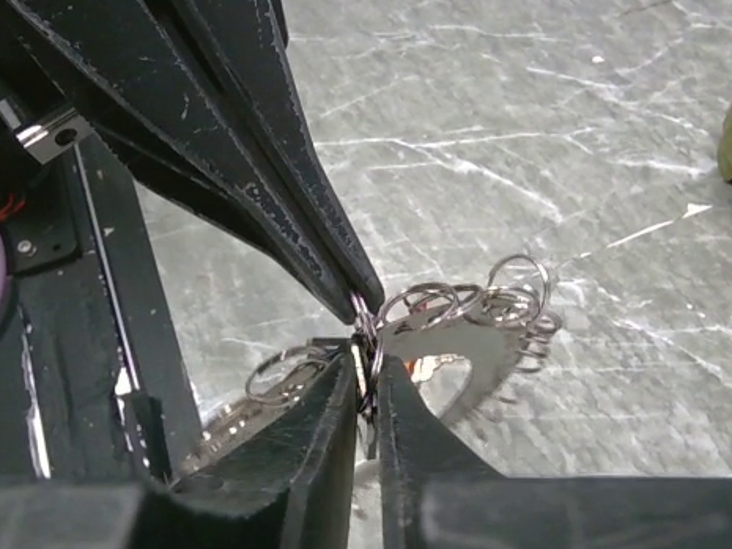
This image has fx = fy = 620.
Of the two, the spot at (44, 428) and the spot at (68, 176), the one nearest the camera is the spot at (44, 428).
Between the spot at (709, 66) and the spot at (605, 232), the nearer to the camera turns out to be the spot at (605, 232).
The image puts the spot at (674, 250) at a depth of 18.7 inches.
The spot at (79, 320) appears at a camera distance of 18.2 inches.
The spot at (496, 210) is at a depth of 19.6 inches.
The Euclidean distance from the spot at (496, 210) to the spot at (674, 250) measures 5.6 inches.
The 3D distance between the spot at (605, 232) and the spot at (44, 428) comes to 17.1 inches.
